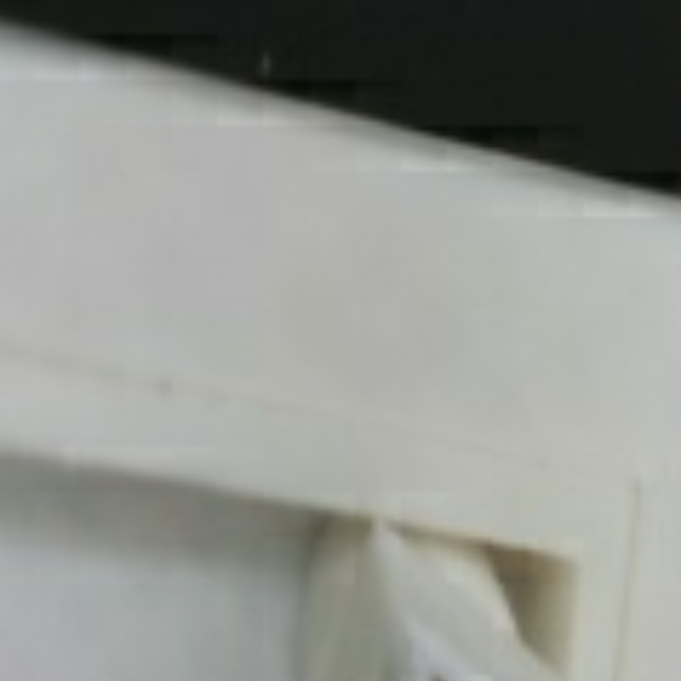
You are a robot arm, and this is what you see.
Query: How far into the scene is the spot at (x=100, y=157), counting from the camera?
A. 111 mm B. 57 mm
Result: A.
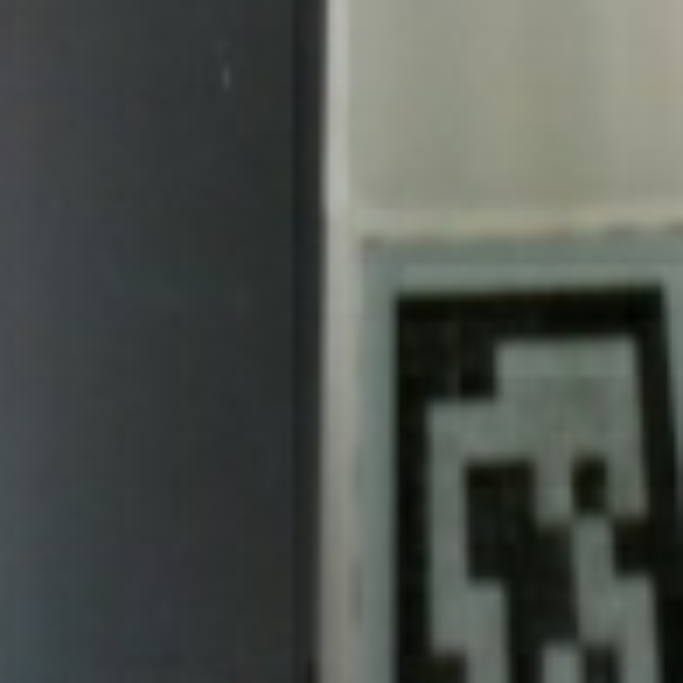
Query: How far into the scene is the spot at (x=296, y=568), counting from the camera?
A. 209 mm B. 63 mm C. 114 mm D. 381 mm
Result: D.
